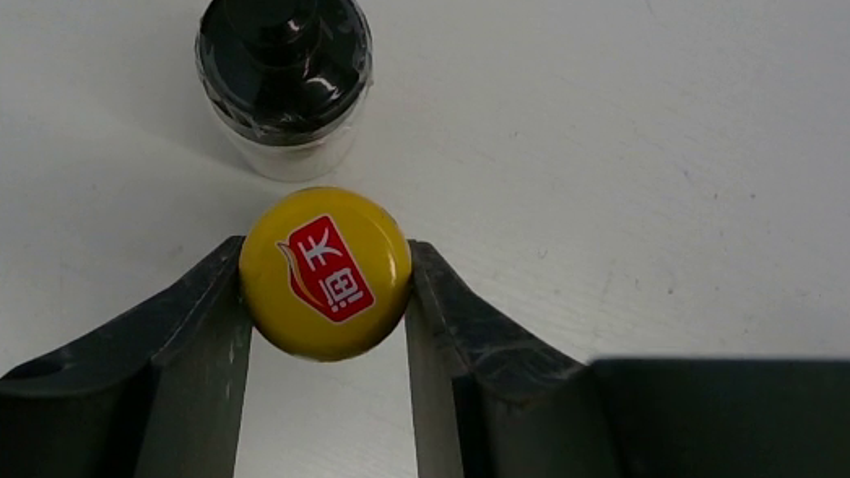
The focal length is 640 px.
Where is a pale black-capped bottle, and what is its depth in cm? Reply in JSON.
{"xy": [285, 77], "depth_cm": 19.5}
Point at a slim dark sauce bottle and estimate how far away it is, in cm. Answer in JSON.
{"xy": [327, 282], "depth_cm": 11.9}
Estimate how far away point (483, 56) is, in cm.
32.5
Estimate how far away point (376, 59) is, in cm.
32.0
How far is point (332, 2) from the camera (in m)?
0.204
